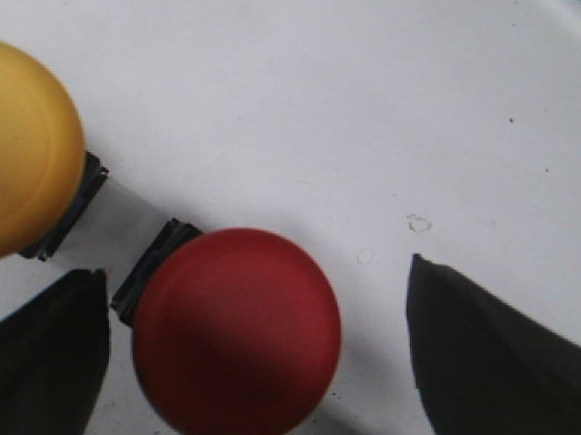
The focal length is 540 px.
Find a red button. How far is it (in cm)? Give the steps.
Position in the image: (238, 323)
Edge pixels: (133, 337), (340, 337)
Apparent size = 340 - 133 = 207 px
Physical size ≈ 3.8 cm
Depth = focal length × physical size / apparent size = 540 × 3.8 / 207 = 9.9 cm
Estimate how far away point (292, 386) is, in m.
0.098
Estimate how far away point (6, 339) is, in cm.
8.3
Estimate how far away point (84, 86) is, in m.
0.168
